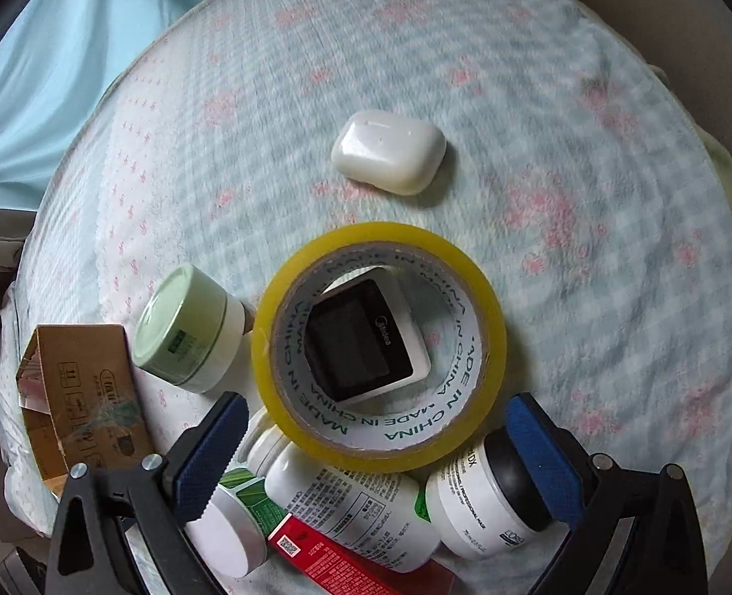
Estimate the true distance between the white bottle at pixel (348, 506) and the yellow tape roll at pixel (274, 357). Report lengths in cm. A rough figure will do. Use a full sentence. The real-world distance between the white bottle at pixel (348, 506) and the yellow tape roll at pixel (274, 357) is approximately 7 centimeters.
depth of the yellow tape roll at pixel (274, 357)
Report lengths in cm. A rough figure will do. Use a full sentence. From where the picture was taken, the yellow tape roll at pixel (274, 357) is about 11 centimeters away.
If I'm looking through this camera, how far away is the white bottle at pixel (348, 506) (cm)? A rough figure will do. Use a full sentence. In camera coordinates, the white bottle at pixel (348, 506) has a depth of 11 centimeters.
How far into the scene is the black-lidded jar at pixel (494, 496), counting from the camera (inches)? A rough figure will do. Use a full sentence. Along the camera's viewing axis, the black-lidded jar at pixel (494, 496) is 3 inches out.
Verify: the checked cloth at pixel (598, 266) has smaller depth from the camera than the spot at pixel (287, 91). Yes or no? Yes.
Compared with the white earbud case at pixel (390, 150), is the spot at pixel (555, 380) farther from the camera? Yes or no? No.
